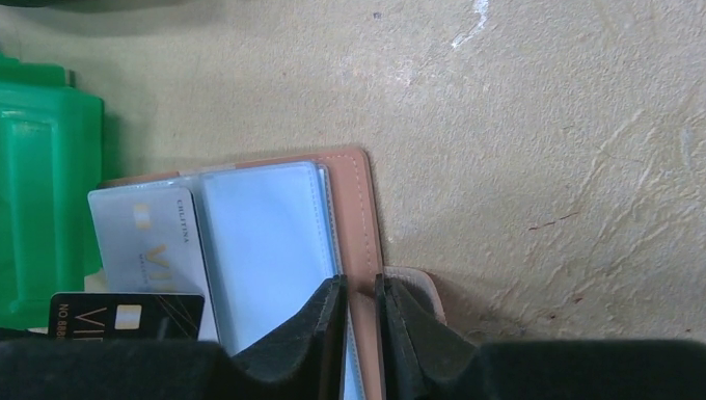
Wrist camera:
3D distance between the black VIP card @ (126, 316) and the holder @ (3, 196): 0.100 m
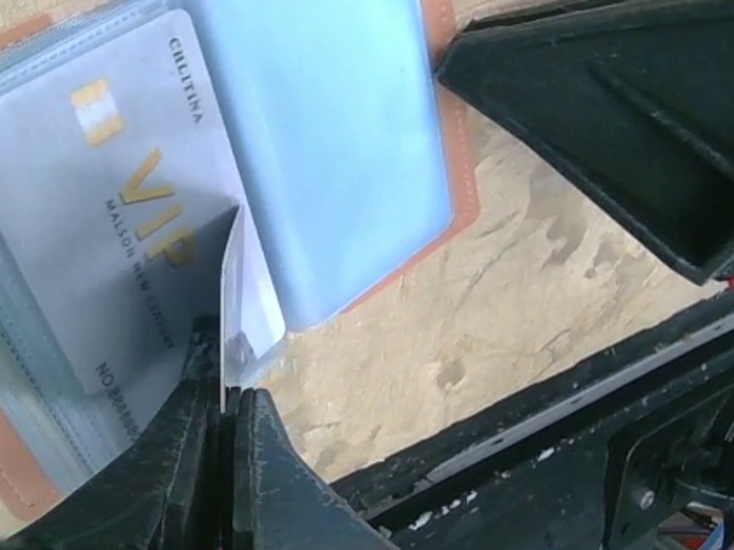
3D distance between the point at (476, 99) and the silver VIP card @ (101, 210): 0.102 m
